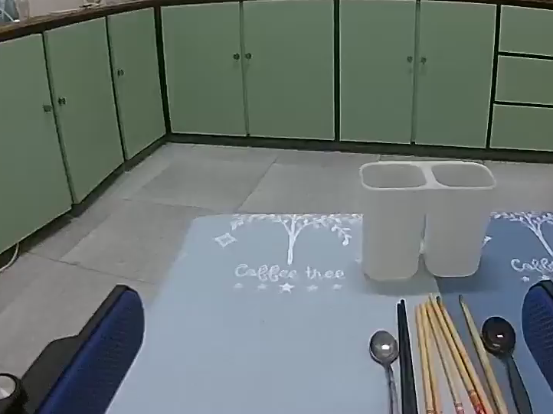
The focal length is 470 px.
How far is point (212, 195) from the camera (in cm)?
190.0
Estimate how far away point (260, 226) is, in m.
0.649
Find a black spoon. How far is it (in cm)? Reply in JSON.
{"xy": [496, 333], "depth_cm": 42.6}
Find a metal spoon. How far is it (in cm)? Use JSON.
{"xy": [386, 350], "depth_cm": 41.9}
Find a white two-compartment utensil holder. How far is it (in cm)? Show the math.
Position in the image: (433, 209)
Edge pixels: (363, 220), (489, 220)
Span in the image = 489 − 363 = 126 px
True span ≈ 14.4 cm
Depth = focal length × true span / span in the image = 470 × 14.4 / 126 = 53.7 cm
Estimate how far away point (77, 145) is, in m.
1.681
